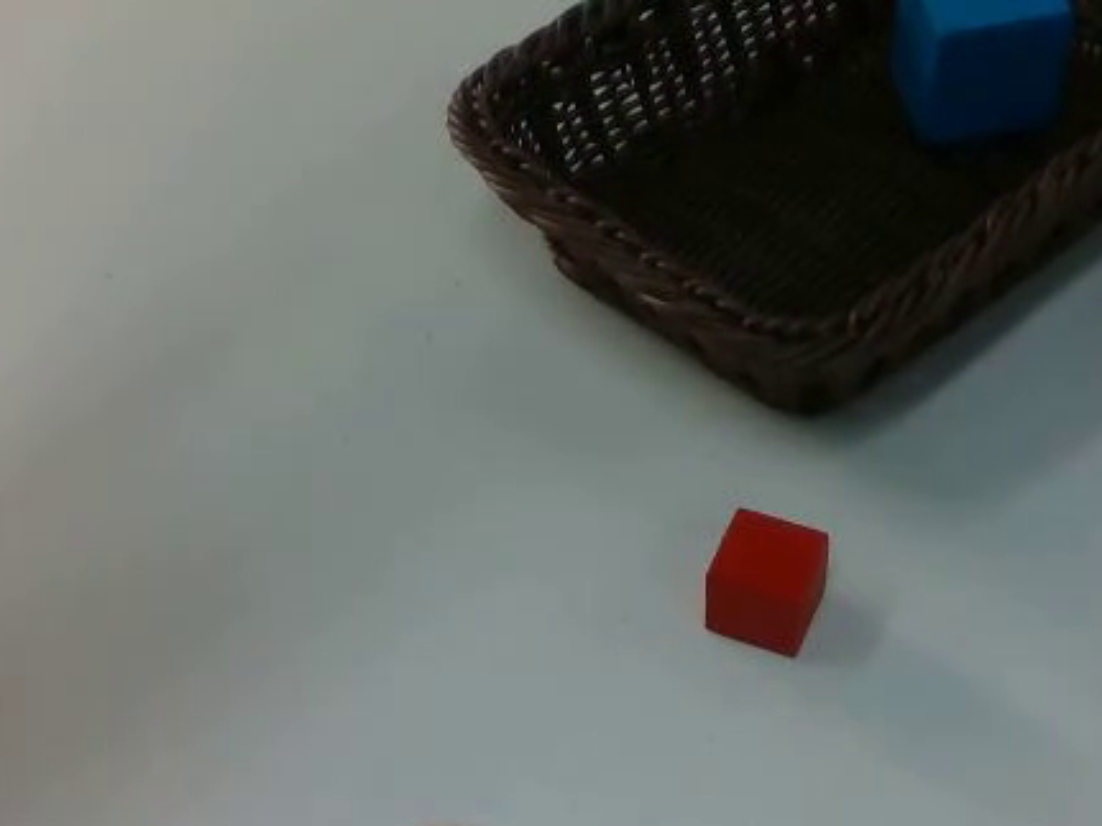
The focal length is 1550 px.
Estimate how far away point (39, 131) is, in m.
0.670
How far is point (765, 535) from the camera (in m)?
0.465
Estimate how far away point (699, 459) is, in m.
0.524
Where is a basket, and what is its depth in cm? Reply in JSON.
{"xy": [635, 280], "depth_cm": 50.3}
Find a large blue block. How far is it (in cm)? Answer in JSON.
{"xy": [985, 37], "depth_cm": 56.1}
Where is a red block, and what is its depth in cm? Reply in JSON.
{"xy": [768, 581], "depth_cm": 45.4}
